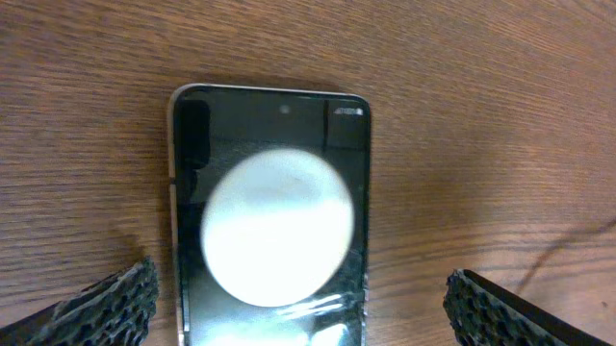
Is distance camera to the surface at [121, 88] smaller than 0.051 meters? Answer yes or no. No.
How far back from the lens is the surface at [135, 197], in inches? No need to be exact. 4
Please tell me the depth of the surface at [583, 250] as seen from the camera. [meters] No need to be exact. 0.22
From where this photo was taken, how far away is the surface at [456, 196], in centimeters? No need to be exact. 16
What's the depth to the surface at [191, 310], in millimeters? 101
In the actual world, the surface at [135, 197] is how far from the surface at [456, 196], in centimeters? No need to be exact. 14
